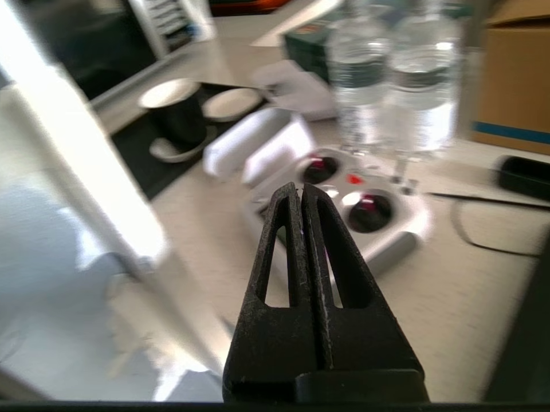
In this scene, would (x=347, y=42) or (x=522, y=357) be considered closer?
(x=522, y=357)

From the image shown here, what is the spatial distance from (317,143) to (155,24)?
593 mm

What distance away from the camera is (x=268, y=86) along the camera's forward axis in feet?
1.972

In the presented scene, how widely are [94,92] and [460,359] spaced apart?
2.767 ft

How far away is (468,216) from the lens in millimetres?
412

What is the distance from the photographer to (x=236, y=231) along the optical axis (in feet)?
1.539

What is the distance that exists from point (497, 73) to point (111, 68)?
0.770m

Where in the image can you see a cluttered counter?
(474,286)

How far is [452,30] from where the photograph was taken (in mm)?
408

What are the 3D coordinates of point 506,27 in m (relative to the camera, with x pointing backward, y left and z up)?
(-0.406, -0.252, 0.195)

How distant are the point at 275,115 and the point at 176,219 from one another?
224mm

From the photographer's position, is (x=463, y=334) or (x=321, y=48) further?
(x=321, y=48)

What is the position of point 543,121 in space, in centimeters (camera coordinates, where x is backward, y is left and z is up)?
(-43.6, -31.4, 9.9)

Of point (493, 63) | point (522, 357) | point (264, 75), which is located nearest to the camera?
point (522, 357)

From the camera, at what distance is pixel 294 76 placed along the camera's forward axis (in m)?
0.589

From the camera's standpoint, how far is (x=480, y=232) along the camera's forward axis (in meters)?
0.394

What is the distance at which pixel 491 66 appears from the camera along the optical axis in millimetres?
435

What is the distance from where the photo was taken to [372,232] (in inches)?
14.33
